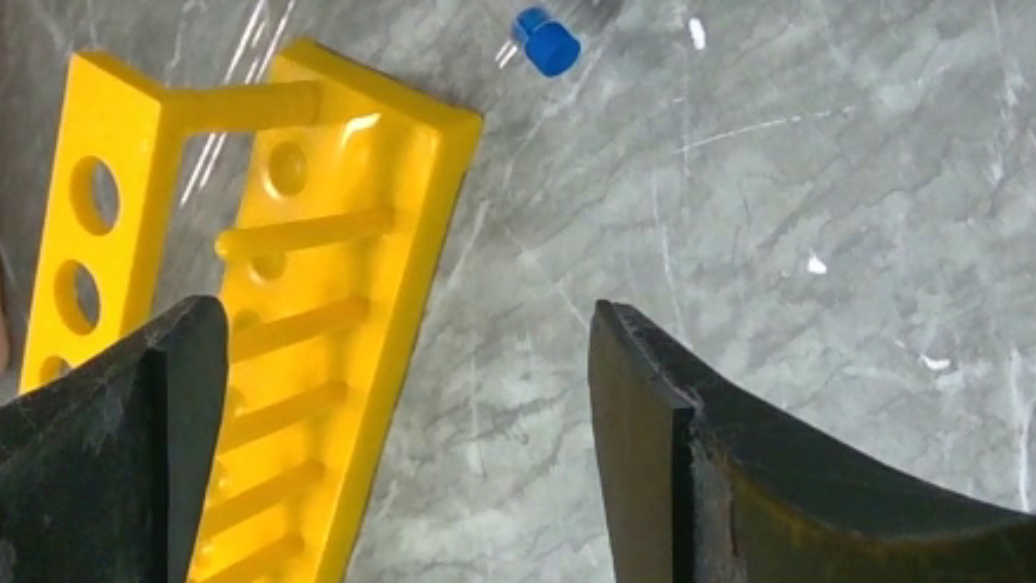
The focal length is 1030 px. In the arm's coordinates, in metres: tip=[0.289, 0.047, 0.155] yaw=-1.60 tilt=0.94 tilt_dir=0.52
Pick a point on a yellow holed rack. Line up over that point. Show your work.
Yellow holed rack: at (333, 239)
Spot straight below the gripper: (750, 213)
Offset right in the picture: about -0.111 m
Offset up in the picture: about -0.012 m
Picture right, in the arm's axes = (cos(yaw), sin(yaw)) = (cos(-1.60), sin(-1.60)) = (-0.029, -1.000)
Picture up, in the arm's axes = (-sin(yaw), cos(yaw)) = (1.000, -0.029)
Move = offset right * picture right + offset up * picture up = -0.111 * (-0.029, -1.000) + (-0.012) * (1.000, -0.029) = (-0.009, 0.111) m
Goal = tip + move = (0.289, 0.047) + (-0.009, 0.111) = (0.280, 0.158) m
Length of the move = sqrt((-0.009)^2 + 0.111^2) = 0.111 m
Lined up to begin with (within 0.02 m)? 0.111 >= 0.02, so no
